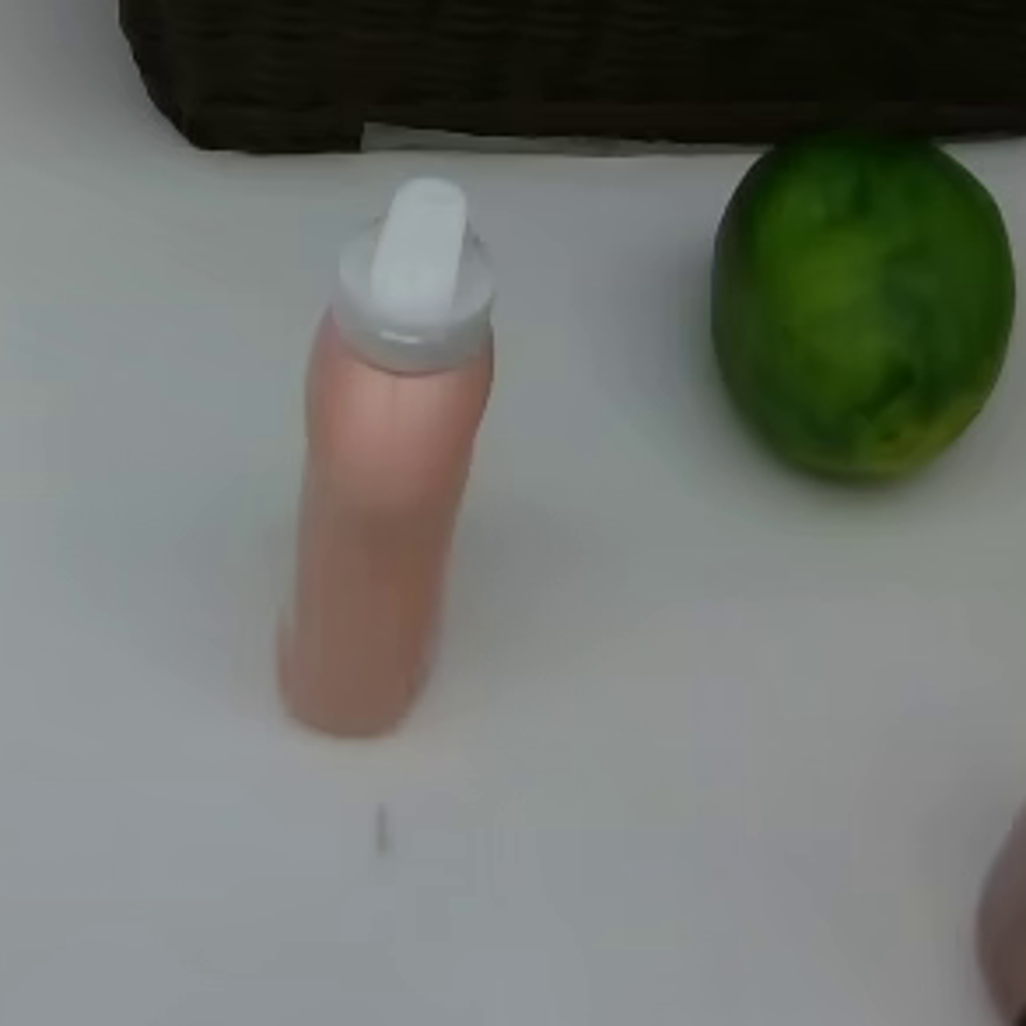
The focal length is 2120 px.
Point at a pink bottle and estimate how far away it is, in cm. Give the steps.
Position in the image: (404, 348)
Edges: (309, 441), (466, 473)
Apparent size = √((466 − 309)² + (473 − 441)²) = 160 px
Physical size ≈ 2.9 cm
Depth = focal length × physical size ÷ apparent size = 2120 × 2.9 ÷ 160 = 38.4 cm
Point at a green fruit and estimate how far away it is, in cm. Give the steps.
Position in the image: (863, 278)
Edges: (863, 138), (863, 477)
Apparent size = 477 − 138 = 339 px
Physical size ≈ 7.3 cm
Depth = focal length × physical size ÷ apparent size = 2120 × 7.3 ÷ 339 = 45.7 cm
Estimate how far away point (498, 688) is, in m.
0.444
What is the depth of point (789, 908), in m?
0.418
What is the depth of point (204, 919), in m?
0.408
